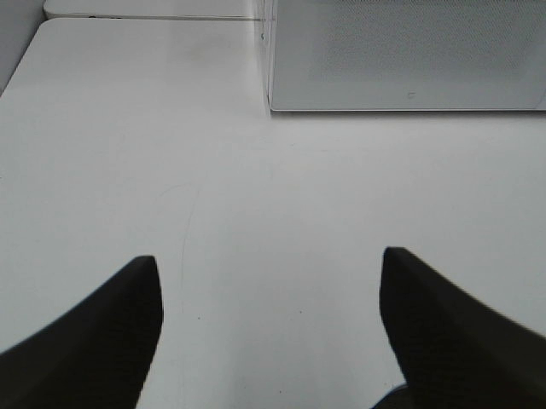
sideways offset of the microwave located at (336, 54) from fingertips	right: 8.3 centimeters
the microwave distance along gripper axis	41.8 centimeters
